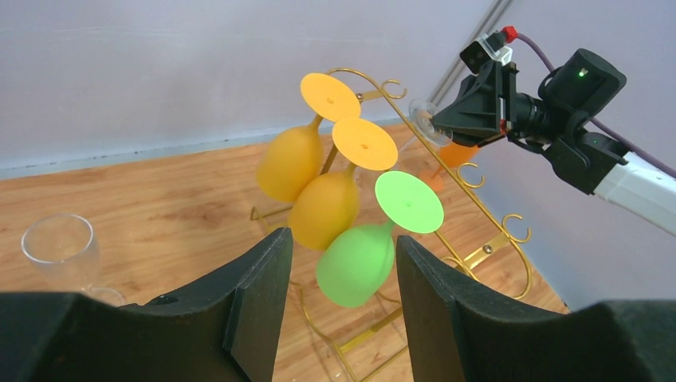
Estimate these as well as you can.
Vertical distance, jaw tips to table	0.441 m
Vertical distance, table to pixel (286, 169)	0.236 m
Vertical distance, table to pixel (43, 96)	0.130 m
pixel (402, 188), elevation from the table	0.334 m
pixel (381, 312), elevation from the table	0.000 m
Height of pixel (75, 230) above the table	0.181 m
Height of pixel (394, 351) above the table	0.000 m
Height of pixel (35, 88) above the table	0.144 m
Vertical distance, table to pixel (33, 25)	0.239 m
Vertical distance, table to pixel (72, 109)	0.102 m
